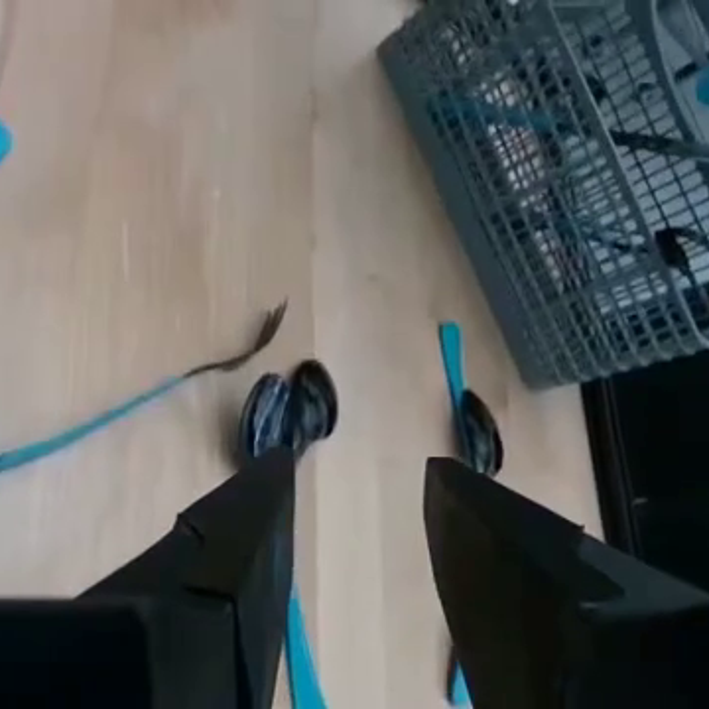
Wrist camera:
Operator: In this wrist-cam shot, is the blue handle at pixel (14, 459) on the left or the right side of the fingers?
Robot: left
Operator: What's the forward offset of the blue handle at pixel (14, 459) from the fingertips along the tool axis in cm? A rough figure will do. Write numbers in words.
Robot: twelve centimetres
